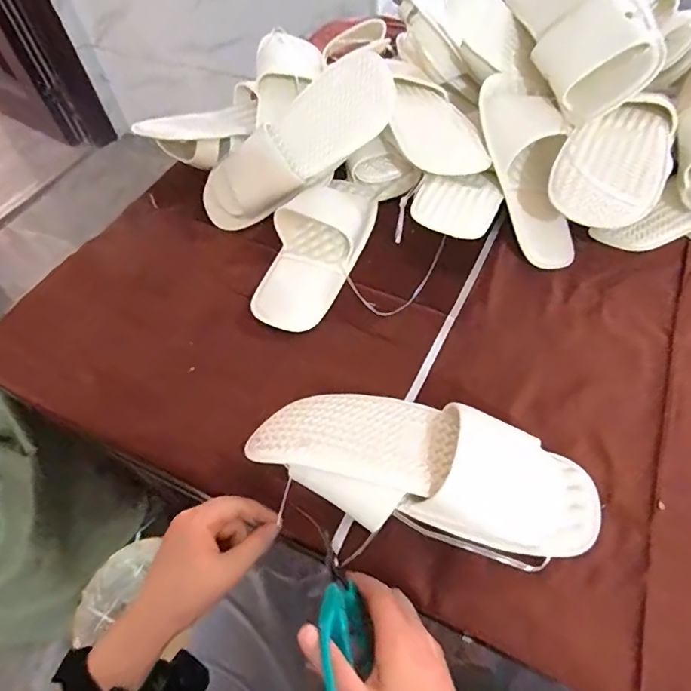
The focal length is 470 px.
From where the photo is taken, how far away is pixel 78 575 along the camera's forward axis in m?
0.754

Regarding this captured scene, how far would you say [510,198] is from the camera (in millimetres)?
578

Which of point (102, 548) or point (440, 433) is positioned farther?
point (102, 548)

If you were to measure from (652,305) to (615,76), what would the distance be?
271 mm

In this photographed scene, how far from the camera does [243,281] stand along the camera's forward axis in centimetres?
57.6

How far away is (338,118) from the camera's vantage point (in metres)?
0.615

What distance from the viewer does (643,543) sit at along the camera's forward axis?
39.3cm

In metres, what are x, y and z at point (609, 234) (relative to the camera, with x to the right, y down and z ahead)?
(0.314, -0.132, 0.555)

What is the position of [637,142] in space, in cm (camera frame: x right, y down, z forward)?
(32.2, -22.3, 51.5)

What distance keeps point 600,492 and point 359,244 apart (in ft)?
1.262

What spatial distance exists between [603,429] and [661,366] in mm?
103

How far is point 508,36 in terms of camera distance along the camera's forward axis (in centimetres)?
64.2

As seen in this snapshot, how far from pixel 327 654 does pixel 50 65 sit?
2582 mm

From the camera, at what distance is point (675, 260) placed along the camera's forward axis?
0.568 metres

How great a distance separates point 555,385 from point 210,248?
1.500 feet

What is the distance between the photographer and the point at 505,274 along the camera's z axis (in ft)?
1.884

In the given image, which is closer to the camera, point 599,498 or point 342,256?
point 599,498

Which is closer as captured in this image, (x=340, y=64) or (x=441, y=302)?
(x=441, y=302)

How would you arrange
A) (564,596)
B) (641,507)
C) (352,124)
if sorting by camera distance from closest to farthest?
1. (564,596)
2. (641,507)
3. (352,124)

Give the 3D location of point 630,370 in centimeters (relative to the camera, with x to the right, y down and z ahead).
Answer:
(29.6, 2.6, 48.6)

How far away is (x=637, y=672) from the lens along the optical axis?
33.9 centimetres

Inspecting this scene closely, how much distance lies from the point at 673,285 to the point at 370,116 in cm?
42.2

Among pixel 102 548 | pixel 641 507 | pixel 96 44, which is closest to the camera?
pixel 641 507
